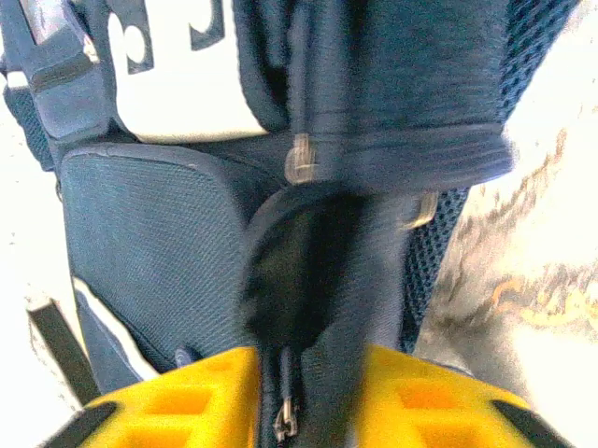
Q1. how far away is pixel column 412, row 361 from the camera in this shot
Give it in cm.
A1. About 7.9 cm from the camera.

Q2. So how far away from us is pixel column 226, row 383 in this picture? Give it in cm.
A2. The camera is 7.1 cm from pixel column 226, row 383.

Q3. Between pixel column 35, row 390 and pixel column 89, row 382, which is at greater depth?
A3. Pixel column 35, row 390 is deeper.

Q4. What distance separates pixel column 351, row 411 from the camera? Give it in cm.
A4. 7.0 cm.

